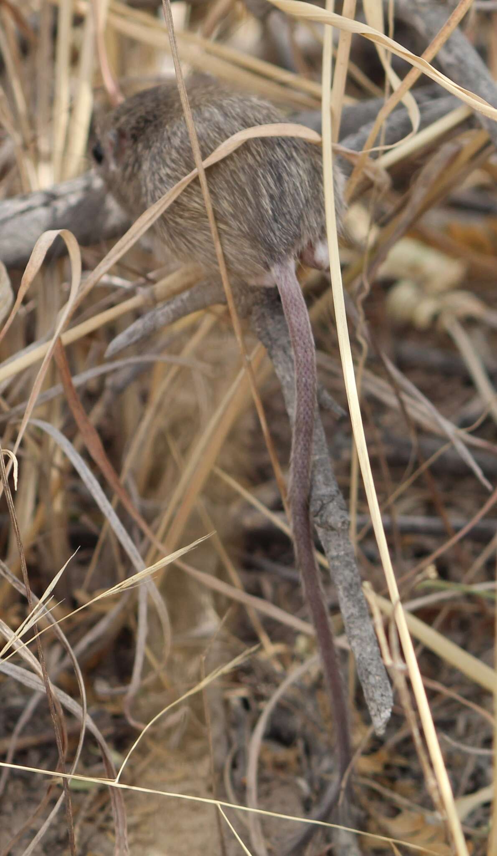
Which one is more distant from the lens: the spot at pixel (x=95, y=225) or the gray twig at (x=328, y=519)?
the spot at pixel (x=95, y=225)

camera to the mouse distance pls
22.3 centimetres

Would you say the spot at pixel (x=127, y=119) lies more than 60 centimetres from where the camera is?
no

